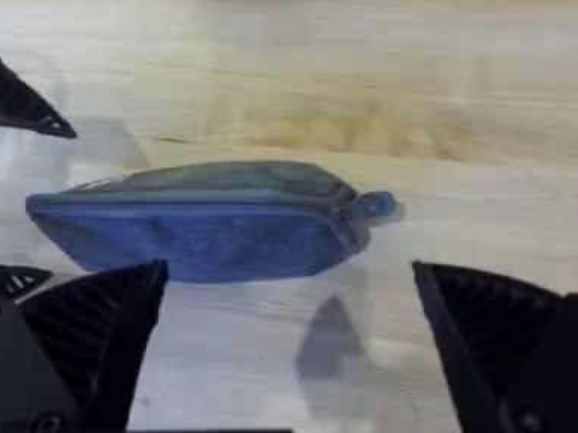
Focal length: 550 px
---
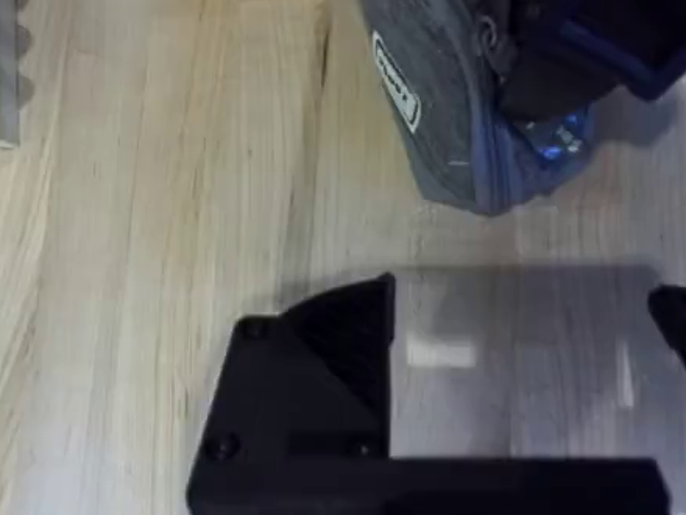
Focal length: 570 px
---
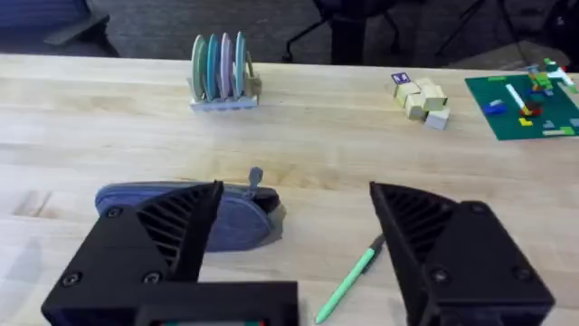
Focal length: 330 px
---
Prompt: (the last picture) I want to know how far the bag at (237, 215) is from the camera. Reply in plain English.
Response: 40.9 centimeters, roughly.

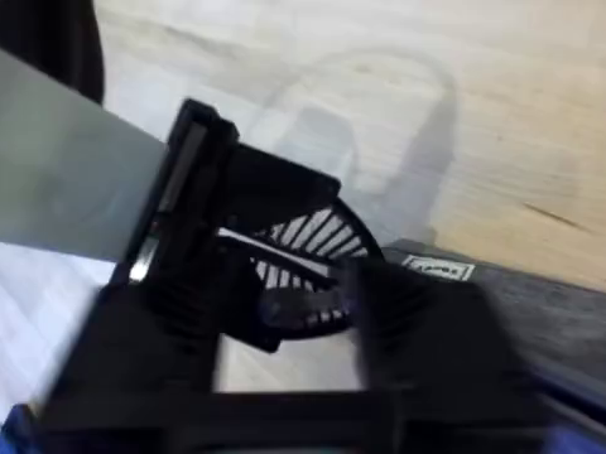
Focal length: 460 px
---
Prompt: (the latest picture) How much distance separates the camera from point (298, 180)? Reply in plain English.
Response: Its depth is about 21.3 centimeters.

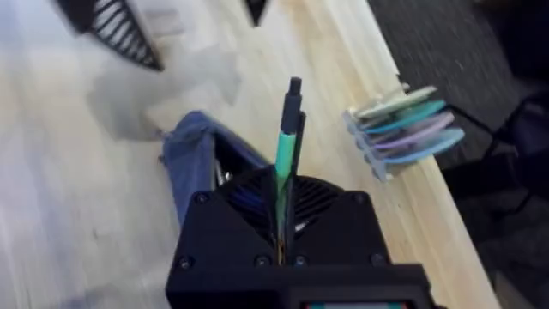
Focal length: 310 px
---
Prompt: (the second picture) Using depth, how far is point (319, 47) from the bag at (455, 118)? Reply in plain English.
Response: Straight line: 10.4 centimeters.

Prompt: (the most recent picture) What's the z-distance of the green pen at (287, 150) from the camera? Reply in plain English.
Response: About 18.5 centimeters from the camera.

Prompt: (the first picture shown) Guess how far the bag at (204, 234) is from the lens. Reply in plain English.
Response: The bag at (204, 234) sits about 36.2 centimeters away.

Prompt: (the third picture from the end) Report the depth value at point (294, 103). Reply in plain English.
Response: 63.0 centimeters, roughly.

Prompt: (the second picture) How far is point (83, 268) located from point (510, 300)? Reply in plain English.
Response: Looks like 20.4 centimeters.

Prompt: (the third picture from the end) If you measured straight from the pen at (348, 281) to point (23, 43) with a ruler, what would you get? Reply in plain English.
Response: They're about 159.3 centimeters apart.

